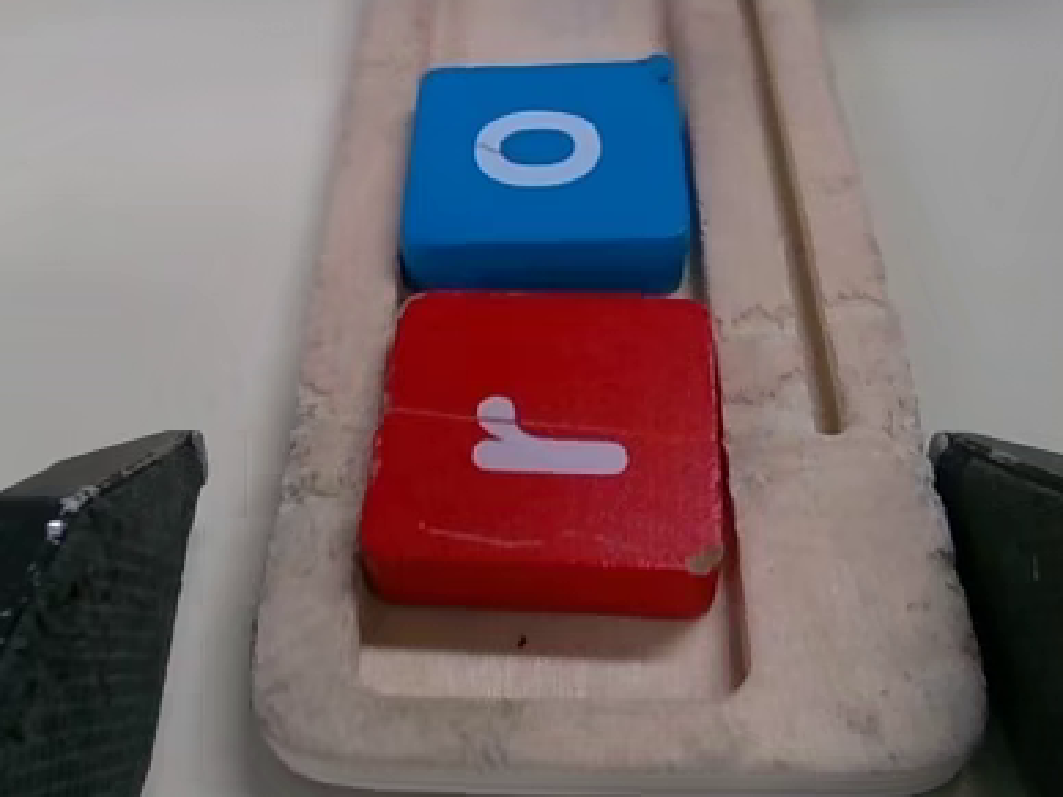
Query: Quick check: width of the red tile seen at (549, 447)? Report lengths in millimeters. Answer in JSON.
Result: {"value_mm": 28}
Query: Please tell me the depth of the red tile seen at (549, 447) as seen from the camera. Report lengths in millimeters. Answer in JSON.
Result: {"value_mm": 88}
